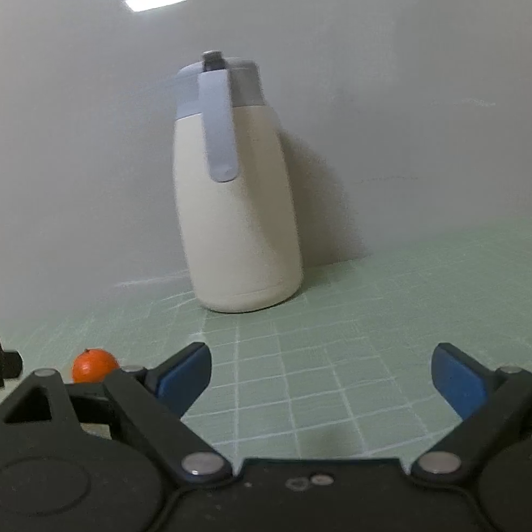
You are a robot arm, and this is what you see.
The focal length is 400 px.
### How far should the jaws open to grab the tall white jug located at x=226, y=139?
~11.6 cm

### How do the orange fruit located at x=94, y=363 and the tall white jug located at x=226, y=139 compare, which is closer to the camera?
The orange fruit

